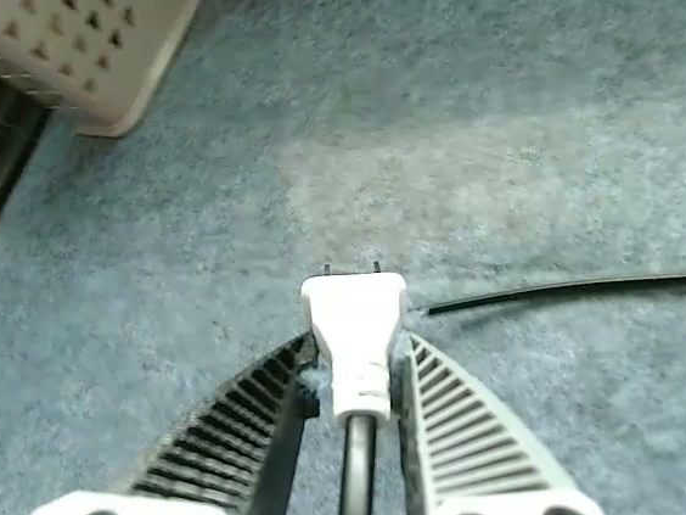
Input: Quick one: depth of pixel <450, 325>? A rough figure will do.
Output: 7 in.
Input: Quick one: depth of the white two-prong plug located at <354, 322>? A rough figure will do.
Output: 5 in.
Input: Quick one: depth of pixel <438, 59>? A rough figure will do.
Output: 9 in.
